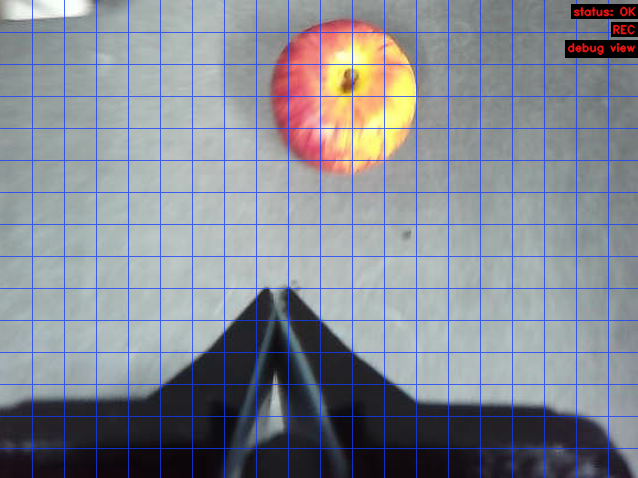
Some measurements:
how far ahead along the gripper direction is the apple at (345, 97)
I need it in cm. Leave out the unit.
12.9

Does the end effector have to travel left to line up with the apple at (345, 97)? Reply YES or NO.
NO

